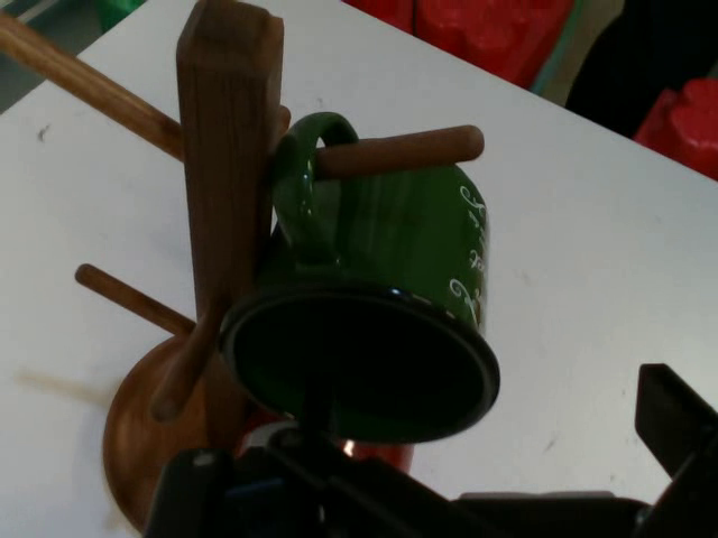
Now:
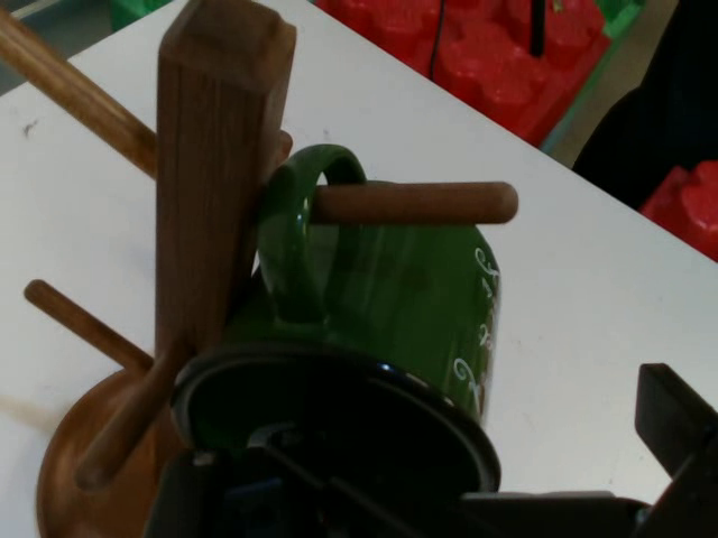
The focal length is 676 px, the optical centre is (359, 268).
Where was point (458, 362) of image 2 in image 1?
[453, 282]
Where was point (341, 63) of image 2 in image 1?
[326, 30]
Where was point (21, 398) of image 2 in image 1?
[77, 378]
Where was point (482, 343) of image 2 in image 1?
[474, 265]
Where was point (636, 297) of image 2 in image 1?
[633, 220]
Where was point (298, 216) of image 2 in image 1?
[305, 176]
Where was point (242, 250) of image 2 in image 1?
[261, 212]
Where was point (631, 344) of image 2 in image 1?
[631, 265]
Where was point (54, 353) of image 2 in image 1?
[99, 335]
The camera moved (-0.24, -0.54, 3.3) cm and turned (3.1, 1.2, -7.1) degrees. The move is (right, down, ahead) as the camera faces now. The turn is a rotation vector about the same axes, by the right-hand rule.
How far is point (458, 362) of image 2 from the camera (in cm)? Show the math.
Same point in image 1: (453, 282)
Lens distortion: small
Without the rotation = (453, 282) rotated by (-3.1, -1.2, 7.1) degrees = (434, 329)
Parallax in y = 329 - 362 = -33 px
Pixels from centre = 329 - 268 = 61 px
Depth = (focal length · move down - pixels from centre · move ahead) / parallax = (676 · (-0.54) - 61 · 3.3) / (-33) = (-365.04 - 201.3) / (-33) = -566.34 / (-33) = 17.2 cm
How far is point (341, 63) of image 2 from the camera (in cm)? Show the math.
Same point in image 1: (326, 30)
Lens distortion: small
Without the rotation = (326, 30) rotated by (-3.1, -1.2, 7.1) degrees = (339, 67)
Parallax in y = 67 - 63 = 4 px, too small to triangulate
Depth by eye ≈ 64.9 cm
